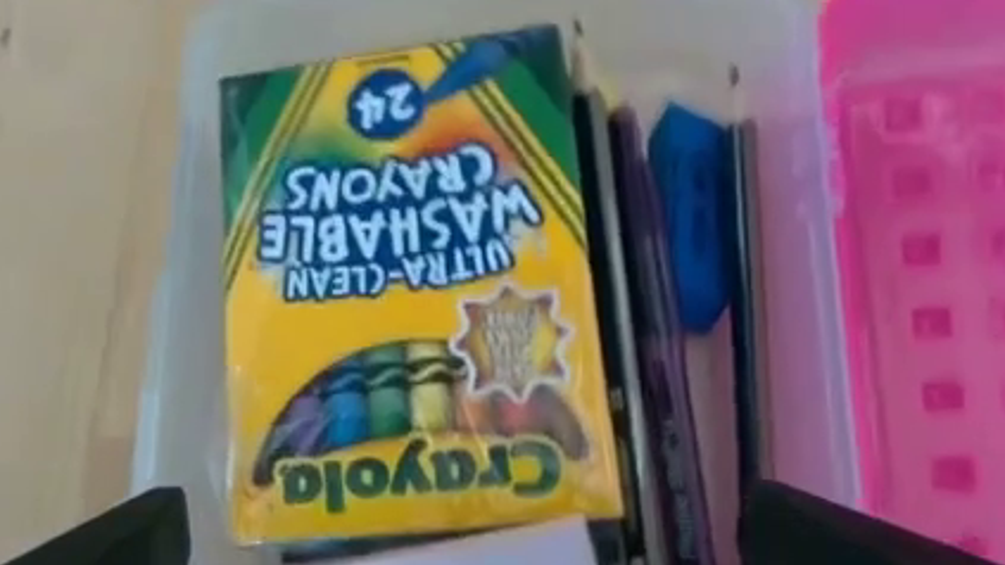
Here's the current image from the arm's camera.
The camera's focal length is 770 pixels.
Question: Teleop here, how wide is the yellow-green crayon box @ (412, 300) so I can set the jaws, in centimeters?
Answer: 6.8 centimeters, roughly.

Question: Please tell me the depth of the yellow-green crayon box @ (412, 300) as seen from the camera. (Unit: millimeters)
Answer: Close to 142 millimeters.

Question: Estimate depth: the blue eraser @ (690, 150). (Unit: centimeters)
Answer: Somewhere near 17.5 centimeters.

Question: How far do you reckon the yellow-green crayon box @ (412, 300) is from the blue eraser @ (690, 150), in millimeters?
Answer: ~81 millimeters

